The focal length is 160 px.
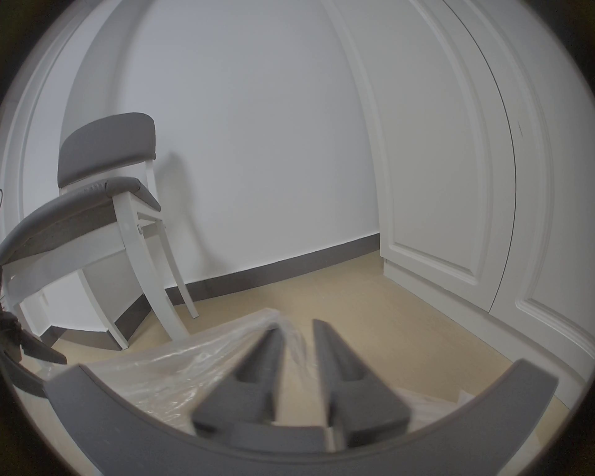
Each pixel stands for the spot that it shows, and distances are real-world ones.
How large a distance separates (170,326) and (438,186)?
1.899 feet

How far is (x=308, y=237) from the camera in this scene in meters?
0.703

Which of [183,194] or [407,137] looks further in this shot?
[183,194]

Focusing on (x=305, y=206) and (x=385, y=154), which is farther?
(x=305, y=206)

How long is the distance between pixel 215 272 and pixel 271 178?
0.455 meters

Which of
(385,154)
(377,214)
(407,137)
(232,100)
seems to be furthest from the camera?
(377,214)

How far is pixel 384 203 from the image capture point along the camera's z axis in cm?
47.8

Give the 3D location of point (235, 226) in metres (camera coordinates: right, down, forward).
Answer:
(-0.252, -0.049, 0.618)

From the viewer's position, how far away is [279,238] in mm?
672

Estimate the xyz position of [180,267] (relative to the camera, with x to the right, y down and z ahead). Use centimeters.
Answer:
(-50.9, 12.5, 59.5)

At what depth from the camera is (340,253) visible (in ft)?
2.478

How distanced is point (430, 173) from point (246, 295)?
73.9cm

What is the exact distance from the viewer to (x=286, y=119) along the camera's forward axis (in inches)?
22.09

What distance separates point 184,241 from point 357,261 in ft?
2.555

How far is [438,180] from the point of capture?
10.84 inches

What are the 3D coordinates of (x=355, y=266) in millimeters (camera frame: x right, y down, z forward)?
(262, 127, 707)

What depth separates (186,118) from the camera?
0.465 meters

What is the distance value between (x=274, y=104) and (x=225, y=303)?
839mm

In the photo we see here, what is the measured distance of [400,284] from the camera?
50.2cm

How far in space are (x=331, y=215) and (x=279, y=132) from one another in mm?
417

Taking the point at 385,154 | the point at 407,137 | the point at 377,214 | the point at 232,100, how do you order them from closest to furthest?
the point at 407,137 → the point at 385,154 → the point at 232,100 → the point at 377,214

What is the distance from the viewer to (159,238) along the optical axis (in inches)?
21.33
